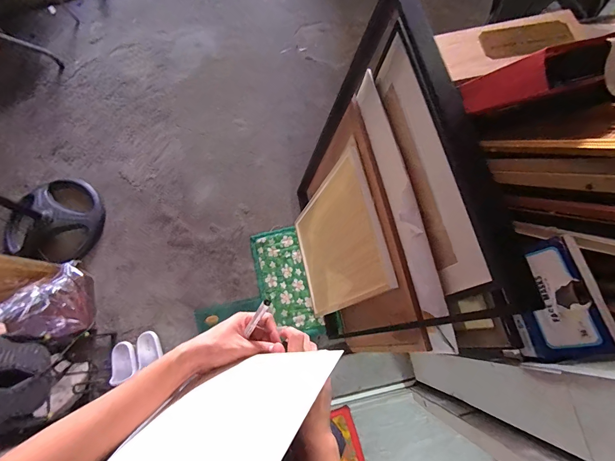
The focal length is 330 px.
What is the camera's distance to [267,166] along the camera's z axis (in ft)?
5.496

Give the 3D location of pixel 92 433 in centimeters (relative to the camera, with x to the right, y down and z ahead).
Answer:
(-24.6, 23.4, 37.3)

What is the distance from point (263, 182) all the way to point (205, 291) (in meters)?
0.605

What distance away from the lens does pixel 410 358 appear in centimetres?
127.9

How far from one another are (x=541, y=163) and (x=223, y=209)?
1.310 metres

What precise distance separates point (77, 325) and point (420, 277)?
143.6cm

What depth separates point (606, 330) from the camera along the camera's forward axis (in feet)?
1.519

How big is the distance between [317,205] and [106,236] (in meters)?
1.059

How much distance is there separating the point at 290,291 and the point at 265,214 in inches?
16.54

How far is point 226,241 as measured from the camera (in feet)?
5.021

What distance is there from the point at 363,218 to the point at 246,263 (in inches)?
28.97

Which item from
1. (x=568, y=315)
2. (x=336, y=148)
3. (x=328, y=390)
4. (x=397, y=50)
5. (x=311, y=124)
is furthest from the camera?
(x=311, y=124)

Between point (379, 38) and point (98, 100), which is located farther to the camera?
point (98, 100)

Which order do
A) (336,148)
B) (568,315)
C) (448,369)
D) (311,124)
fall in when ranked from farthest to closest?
(311,124) → (336,148) → (448,369) → (568,315)

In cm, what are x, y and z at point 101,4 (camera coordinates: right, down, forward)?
(-128.2, -140.6, 202.5)

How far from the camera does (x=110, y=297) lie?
1.491 m

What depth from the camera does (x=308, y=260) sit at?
4.681 feet

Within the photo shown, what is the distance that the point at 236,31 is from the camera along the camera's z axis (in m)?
2.011

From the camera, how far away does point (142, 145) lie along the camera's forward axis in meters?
1.738

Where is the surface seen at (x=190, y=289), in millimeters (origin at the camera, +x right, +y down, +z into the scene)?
(-541, 273, 1510)

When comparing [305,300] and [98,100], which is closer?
[305,300]

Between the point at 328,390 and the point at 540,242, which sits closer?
the point at 328,390

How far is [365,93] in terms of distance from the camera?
928 mm
